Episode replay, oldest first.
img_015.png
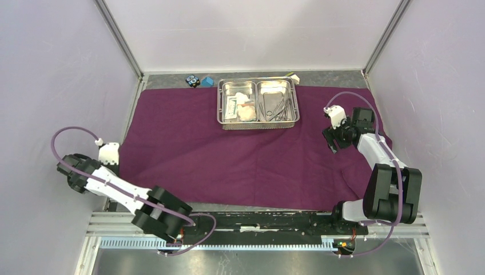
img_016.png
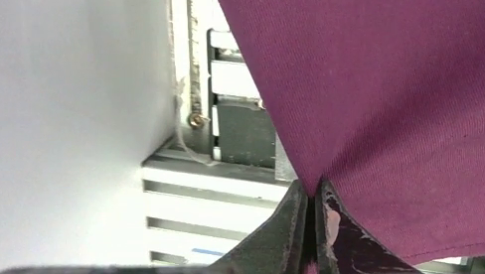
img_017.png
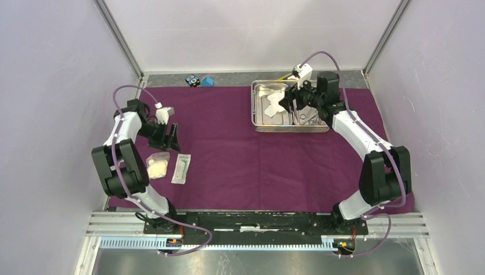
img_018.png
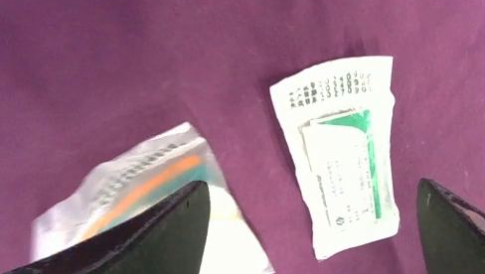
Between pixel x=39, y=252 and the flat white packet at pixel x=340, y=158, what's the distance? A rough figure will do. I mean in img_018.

14 centimeters.

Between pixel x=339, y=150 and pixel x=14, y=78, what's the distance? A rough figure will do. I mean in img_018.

14 centimeters.

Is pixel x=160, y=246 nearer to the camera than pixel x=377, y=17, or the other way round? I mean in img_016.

Pixel x=377, y=17.

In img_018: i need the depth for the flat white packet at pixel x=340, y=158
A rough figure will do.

22 centimeters.

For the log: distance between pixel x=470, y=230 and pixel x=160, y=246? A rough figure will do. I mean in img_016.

21 centimeters.

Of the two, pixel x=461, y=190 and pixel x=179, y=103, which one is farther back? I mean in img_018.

Pixel x=461, y=190.

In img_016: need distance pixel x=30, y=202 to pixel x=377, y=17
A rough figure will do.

18 centimeters.

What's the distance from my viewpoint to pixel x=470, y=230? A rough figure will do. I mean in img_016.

23 centimeters.

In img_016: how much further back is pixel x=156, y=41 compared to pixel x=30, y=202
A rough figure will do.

8 centimeters.

